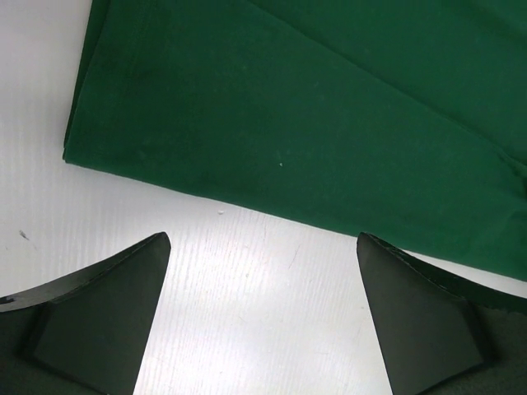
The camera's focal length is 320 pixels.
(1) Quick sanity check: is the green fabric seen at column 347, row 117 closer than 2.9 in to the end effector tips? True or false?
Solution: false
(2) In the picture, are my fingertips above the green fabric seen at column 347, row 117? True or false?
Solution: false
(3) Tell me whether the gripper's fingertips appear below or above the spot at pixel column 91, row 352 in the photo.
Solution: above
